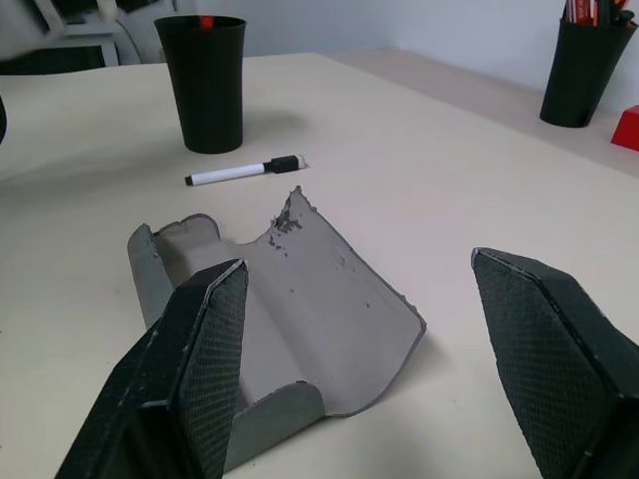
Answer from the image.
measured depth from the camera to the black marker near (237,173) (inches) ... 15.5
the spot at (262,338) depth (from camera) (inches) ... 9.2
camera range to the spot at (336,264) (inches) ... 10.2
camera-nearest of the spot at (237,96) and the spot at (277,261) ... spot at (277,261)
